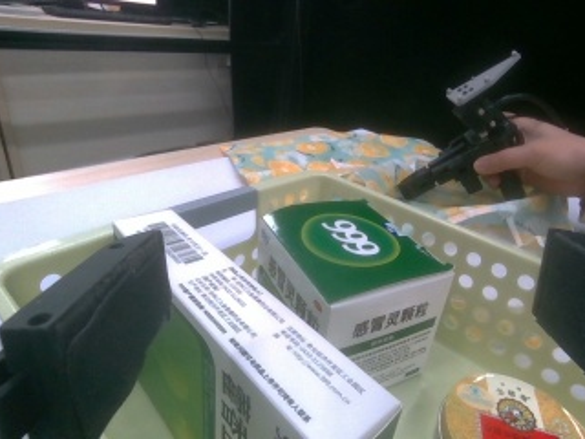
[INFO] front-most of the spot at x=483, y=125, the long box at pixel x=245, y=337: the long box at pixel x=245, y=337
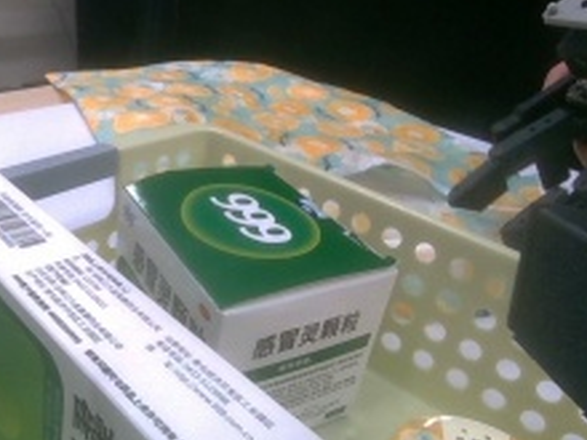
[INFO] front-most of the spot at x=433, y=241, the long box at pixel x=116, y=361: the long box at pixel x=116, y=361
